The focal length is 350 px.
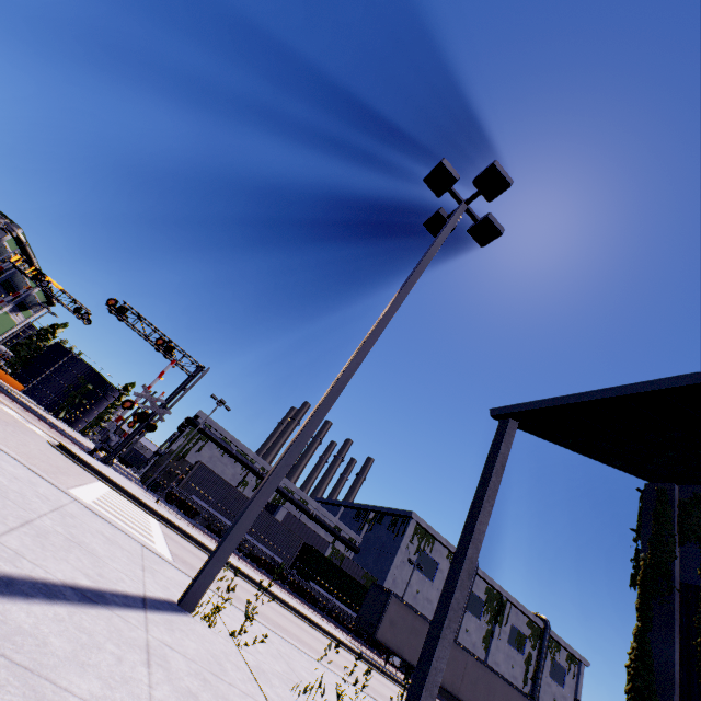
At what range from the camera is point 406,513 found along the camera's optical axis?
48.5 meters

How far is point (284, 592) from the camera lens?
26078 mm

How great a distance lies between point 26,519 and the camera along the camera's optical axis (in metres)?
3.16

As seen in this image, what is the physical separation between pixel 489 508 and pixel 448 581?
1.38m

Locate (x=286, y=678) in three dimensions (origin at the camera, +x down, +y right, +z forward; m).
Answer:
(3.75, -0.73, 4.01)

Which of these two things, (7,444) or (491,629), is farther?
(491,629)

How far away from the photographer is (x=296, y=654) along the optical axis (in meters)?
5.82

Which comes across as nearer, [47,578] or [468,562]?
[47,578]

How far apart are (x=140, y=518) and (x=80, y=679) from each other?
1252 cm

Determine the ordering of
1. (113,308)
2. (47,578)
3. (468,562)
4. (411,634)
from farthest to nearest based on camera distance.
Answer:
(113,308) > (411,634) > (468,562) > (47,578)

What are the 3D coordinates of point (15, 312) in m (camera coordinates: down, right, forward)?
(-6.31, -55.91, 58.56)

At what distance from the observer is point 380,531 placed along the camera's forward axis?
51844 millimetres

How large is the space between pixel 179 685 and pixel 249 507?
2276mm

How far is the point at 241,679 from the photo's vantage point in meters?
3.05

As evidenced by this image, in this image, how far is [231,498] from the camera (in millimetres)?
31047

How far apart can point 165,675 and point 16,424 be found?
1593cm

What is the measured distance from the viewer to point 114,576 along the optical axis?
332 centimetres

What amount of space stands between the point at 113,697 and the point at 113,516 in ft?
28.5

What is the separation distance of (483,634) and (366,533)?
20482 millimetres

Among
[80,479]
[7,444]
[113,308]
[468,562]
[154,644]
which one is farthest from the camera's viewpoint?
[113,308]

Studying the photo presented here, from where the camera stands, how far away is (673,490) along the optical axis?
929cm

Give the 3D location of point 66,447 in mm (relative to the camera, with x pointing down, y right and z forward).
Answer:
(4066, -11923, 14703)

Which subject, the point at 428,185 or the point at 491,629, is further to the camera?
the point at 491,629
